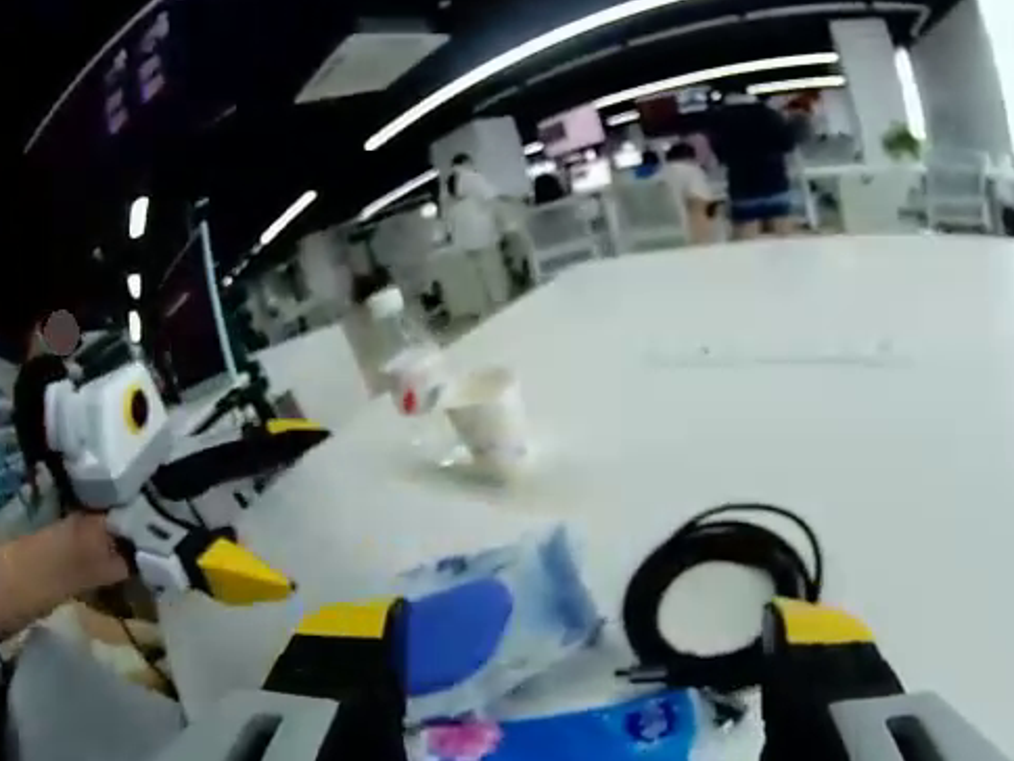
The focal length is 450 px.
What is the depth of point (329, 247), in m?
4.304
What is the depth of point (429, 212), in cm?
440.9
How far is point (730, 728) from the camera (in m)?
0.148
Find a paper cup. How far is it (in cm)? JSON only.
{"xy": [486, 412], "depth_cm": 33.7}
